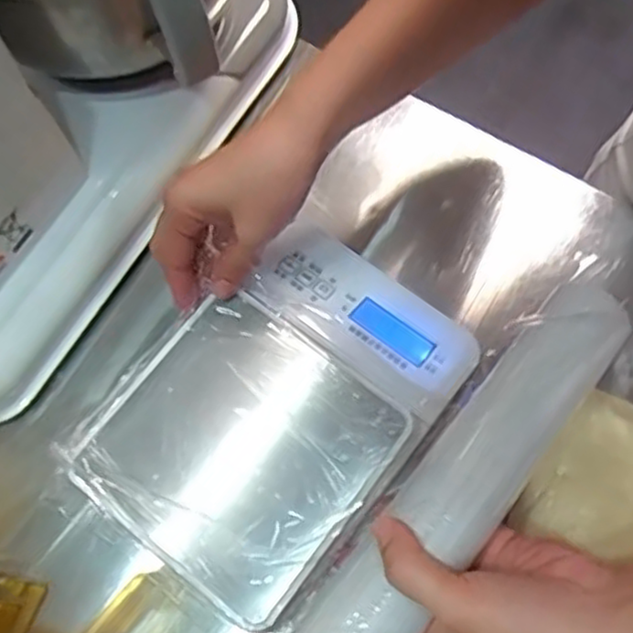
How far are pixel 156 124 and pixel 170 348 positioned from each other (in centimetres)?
15.9

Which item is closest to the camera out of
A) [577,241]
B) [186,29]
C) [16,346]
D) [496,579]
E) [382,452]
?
[496,579]

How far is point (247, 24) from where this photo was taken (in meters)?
0.534

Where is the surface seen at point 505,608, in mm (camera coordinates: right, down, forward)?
(77, 119, 294)

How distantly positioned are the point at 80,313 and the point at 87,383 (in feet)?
0.160

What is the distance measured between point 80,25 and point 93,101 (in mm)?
97

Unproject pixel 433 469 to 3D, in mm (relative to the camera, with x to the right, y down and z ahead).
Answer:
(58, 76, 358)

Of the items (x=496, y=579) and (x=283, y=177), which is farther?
(x=283, y=177)

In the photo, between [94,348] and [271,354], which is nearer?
[271,354]

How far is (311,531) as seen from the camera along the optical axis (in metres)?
0.393

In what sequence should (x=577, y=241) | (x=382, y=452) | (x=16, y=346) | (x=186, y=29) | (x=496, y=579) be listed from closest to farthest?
(x=496, y=579), (x=186, y=29), (x=382, y=452), (x=16, y=346), (x=577, y=241)

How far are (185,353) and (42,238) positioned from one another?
0.120m

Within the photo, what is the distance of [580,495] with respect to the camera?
0.393 m

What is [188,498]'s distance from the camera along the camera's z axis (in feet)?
1.329

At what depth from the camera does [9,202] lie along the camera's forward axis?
422mm

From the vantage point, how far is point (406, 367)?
44.6 cm

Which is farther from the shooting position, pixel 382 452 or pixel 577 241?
pixel 577 241

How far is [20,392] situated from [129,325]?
8.4 centimetres

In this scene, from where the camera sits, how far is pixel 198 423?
42.4 cm

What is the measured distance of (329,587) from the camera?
337 mm

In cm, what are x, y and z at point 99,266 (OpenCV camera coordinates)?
(-14.5, -3.3, 48.7)

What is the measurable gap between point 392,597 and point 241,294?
0.671 ft

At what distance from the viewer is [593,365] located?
1.247 feet
